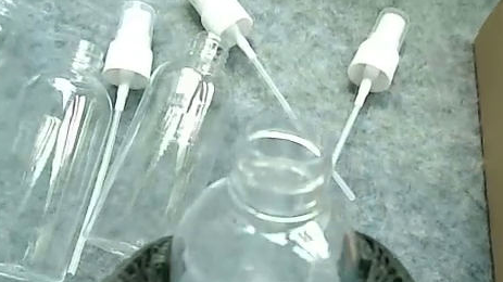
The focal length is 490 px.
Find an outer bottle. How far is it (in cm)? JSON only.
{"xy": [35, 187], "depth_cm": 23.3}
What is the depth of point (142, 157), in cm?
24.1
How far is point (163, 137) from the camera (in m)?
0.243
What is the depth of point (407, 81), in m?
0.263
